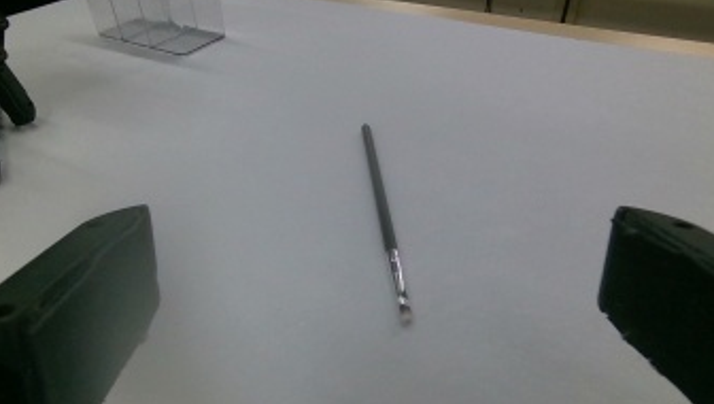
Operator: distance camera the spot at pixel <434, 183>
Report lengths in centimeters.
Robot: 25.3
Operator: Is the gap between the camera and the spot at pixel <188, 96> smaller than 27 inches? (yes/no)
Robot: yes
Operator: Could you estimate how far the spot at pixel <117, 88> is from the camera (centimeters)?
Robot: 35.4
